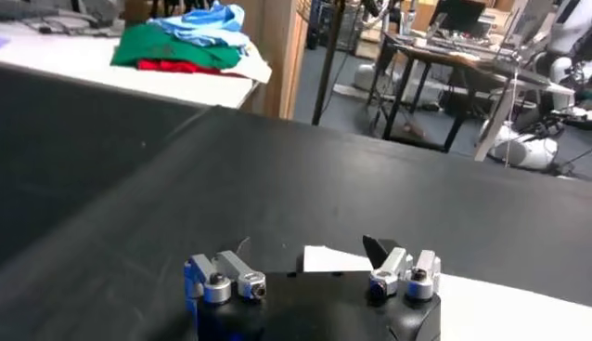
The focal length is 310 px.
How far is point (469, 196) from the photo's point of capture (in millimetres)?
434

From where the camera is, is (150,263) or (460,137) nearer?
(150,263)

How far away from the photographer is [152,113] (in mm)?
491

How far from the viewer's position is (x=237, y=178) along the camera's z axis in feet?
1.241

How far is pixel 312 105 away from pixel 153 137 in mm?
2696

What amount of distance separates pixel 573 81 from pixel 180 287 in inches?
110.07

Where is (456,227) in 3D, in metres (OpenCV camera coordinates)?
(0.195, 0.069, 0.369)

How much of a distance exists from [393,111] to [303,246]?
2.172 meters

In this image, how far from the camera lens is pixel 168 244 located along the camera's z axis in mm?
272

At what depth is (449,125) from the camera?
127.49 inches

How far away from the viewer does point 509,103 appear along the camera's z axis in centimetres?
152.2

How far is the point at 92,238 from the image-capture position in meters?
0.263

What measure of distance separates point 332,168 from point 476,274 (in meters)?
0.214

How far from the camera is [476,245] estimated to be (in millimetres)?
346

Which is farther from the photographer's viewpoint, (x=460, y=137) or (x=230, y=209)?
(x=460, y=137)

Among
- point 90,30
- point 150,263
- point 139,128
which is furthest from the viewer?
point 90,30

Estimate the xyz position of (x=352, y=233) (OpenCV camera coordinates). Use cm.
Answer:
(6.0, 6.8, 32.9)

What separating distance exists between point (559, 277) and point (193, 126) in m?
0.502

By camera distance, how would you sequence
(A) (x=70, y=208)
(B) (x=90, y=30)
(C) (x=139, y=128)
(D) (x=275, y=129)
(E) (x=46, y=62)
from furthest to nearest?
(B) (x=90, y=30), (E) (x=46, y=62), (D) (x=275, y=129), (C) (x=139, y=128), (A) (x=70, y=208)

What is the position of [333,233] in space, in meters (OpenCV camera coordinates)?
(0.040, 0.067, 0.324)

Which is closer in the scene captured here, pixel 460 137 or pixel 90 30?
pixel 90 30

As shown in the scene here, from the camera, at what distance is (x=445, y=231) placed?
358 millimetres

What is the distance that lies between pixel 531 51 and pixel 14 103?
324.4 centimetres
